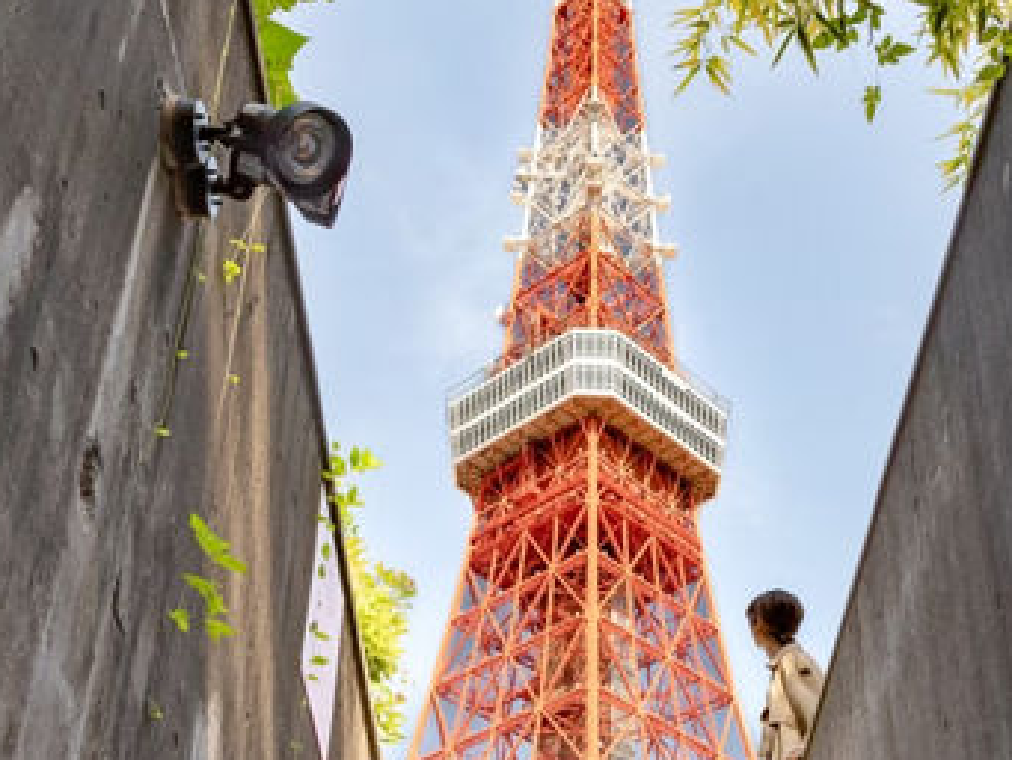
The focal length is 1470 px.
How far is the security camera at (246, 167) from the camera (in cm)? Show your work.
Edge pixels: (166, 154), (354, 158)
Real span ≈ 27.5 cm
Span in the image = √((354 − 166)² + (158 − 154)²) = 188 px
Distance = focal length × real span / span in the image = 1470 × 27.5 / 188 = 215.0 cm
